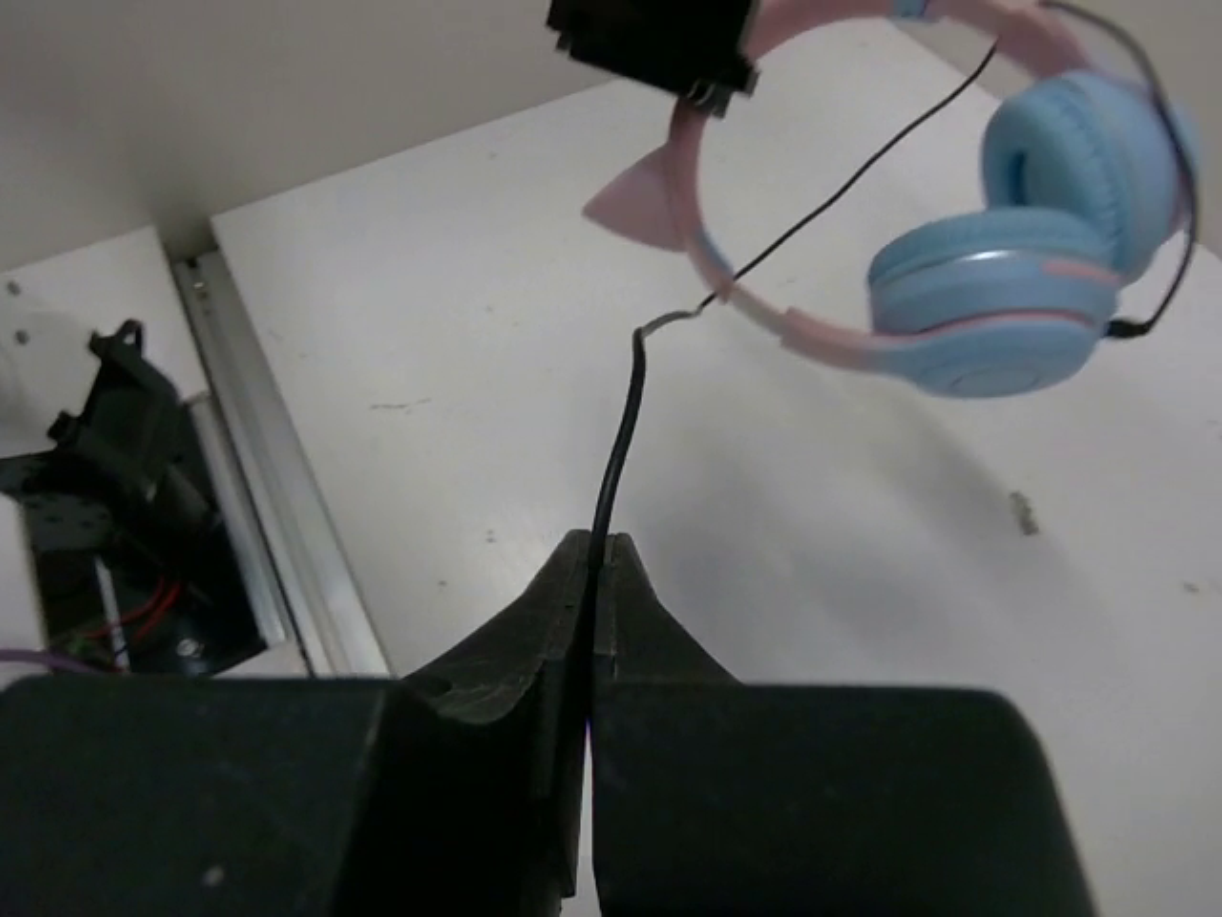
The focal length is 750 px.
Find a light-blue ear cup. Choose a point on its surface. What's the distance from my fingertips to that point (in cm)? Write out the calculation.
Where the fingertips would meet: pixel (598, 549), depth ~ 14.9 cm
Light-blue ear cup: pixel (1079, 144), depth ~ 27.1 cm
Forward = object depth - fingertip depth = 27.1 - 14.9 = 12.2 cm
Right of the fingertips ~ 17.1 cm
Down from the fingertips ~ -13.2 cm
Straight-line distance = sqrt(forward**2 + right**2 + down**2) = sqrt(12.2**2 + 17.1**2 + (-13.2)**2) = 24.8 cm
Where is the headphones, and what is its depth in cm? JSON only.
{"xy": [995, 304], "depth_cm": 25.6}
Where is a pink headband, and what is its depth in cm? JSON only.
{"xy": [652, 205], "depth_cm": 32.3}
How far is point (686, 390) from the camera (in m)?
0.526
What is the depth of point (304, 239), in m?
0.606
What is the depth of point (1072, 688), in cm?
41.7
